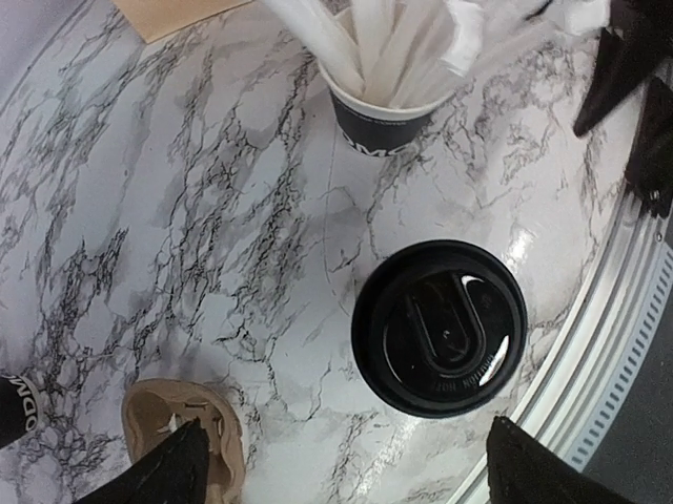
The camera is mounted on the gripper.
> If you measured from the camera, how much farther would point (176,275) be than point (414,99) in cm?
11.1
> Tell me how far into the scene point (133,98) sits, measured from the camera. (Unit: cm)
29.7
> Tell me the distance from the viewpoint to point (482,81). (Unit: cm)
29.7
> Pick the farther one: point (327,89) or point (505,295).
point (327,89)
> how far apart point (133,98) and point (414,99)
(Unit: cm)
29.6
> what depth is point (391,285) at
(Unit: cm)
15.8
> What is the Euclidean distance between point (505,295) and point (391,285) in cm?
5.4
